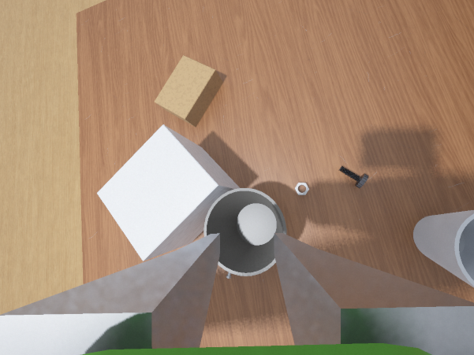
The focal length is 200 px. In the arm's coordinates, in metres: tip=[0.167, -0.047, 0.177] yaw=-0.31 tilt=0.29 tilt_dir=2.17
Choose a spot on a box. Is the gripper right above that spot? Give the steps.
Box: pixel (165, 193)
Going straight down, the gripper lands at: (272, 222)
Offset right in the image ≈ -0.100 m
Offset up in the image ≈ 0.036 m
Image right, in the arm's axes = (cos(yaw), sin(yaw)) = (cos(-0.31), sin(-0.31)) = (0.952, -0.305)
Image up, in the arm's axes = (-sin(yaw), cos(yaw)) = (0.305, 0.952)
Move = offset right · image right + offset up · image up = -0.100 · (0.952, -0.305) + 0.036 · (0.305, 0.952) = (-0.084, 0.065) m
New position = tip + move = (0.167, -0.047) + (-0.084, 0.065) = (0.083, 0.018) m
Length of the move = √((-0.084)² + 0.065²) = 0.106 m
Lined up (within 0.02 m)? 0.106 ≥ 0.02, so no
